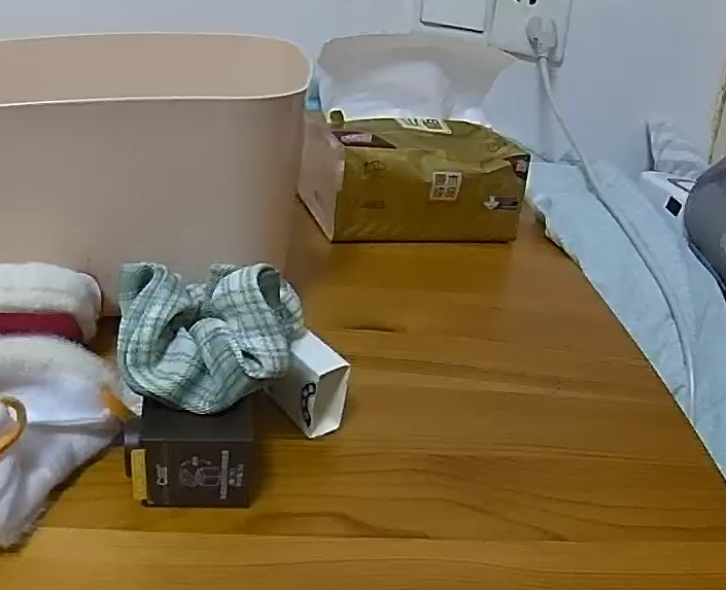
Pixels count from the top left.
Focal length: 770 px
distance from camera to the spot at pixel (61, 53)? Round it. About 47 centimetres.
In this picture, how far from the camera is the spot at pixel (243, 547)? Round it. About 25 centimetres.
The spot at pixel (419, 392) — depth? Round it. About 35 centimetres.
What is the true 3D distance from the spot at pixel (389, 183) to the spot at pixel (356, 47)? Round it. About 9 centimetres.
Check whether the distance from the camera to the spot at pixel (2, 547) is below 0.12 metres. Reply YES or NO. NO.
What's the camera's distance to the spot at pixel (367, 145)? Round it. About 46 centimetres.
